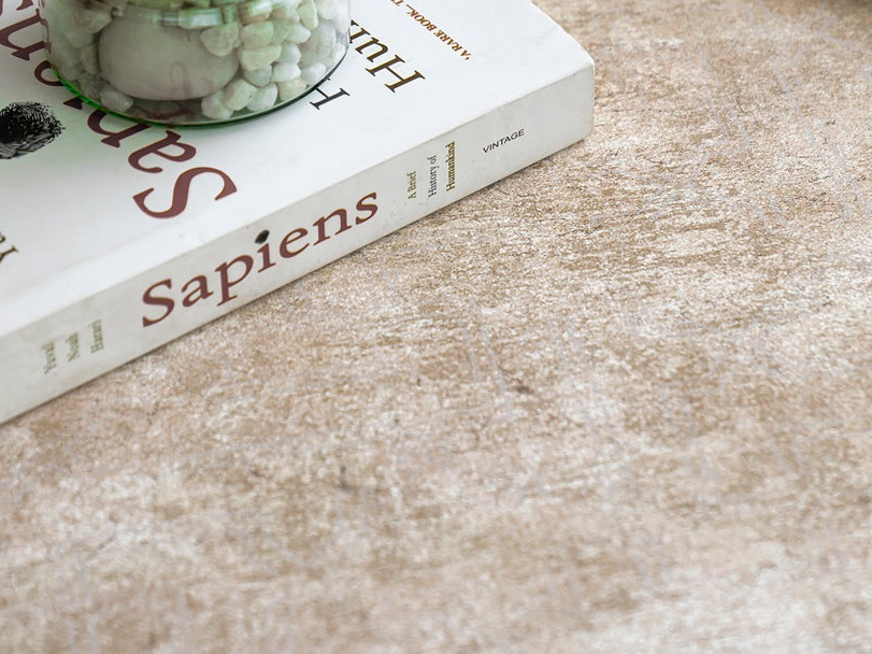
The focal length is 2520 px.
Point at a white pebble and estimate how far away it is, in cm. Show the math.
Position in the image: (160, 60)
Endpoints: (98, 46), (232, 76)
Apparent size = sqrt((232 - 98)^2 + (76 - 46)^2) = 137 px
Physical size: about 3.6 cm
Distance = focal length * physical size / apparent size = 2520 * 3.6 / 137 = 66.2 cm
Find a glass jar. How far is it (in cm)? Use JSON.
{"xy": [196, 4], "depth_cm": 64.6}
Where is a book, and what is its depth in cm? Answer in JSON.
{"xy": [117, 197], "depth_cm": 65.7}
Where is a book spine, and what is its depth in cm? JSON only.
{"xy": [276, 247], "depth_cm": 66.7}
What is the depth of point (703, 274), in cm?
68.5
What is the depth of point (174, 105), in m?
0.673
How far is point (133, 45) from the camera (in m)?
0.660
